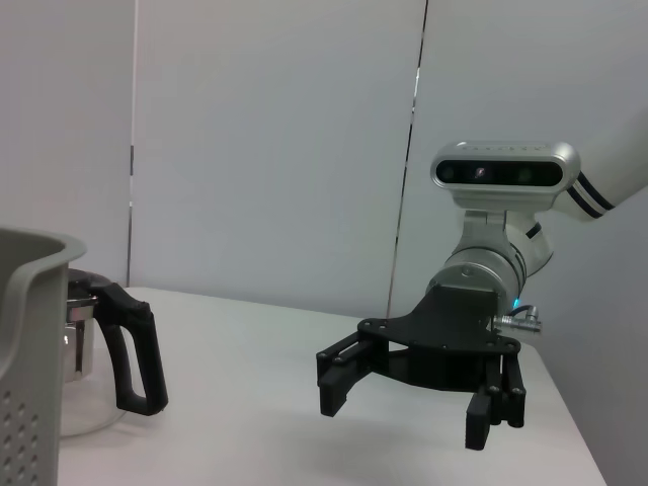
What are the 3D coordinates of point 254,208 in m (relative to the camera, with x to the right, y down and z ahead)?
(-0.089, -0.056, 0.872)

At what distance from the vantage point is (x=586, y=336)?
2.681 feet

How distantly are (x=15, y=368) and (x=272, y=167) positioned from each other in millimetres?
628

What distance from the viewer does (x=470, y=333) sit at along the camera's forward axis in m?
0.36

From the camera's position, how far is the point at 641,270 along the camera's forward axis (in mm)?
786

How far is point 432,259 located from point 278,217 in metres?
0.22

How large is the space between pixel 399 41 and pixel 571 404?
53.3cm

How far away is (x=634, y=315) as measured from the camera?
2.620 feet

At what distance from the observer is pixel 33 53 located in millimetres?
678

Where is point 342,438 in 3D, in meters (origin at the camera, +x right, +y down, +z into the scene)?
(0.022, 0.165, 0.533)

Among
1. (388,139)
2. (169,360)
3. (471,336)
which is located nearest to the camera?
(471,336)

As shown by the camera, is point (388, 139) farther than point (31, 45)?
Yes

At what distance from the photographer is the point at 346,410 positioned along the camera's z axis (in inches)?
23.02

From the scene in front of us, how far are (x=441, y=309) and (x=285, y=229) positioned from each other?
19.70 inches

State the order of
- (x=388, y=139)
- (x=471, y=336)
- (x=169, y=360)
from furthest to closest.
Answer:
1. (x=388, y=139)
2. (x=169, y=360)
3. (x=471, y=336)

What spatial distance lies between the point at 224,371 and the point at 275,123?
0.36 m

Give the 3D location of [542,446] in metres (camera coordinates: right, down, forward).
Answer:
(0.203, 0.179, 0.561)

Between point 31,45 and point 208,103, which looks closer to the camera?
point 31,45

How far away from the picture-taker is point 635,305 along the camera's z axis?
2.611 feet

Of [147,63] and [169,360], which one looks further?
[147,63]

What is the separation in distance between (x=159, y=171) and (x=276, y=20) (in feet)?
0.88

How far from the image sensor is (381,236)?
844mm

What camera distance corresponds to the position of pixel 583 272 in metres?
0.80
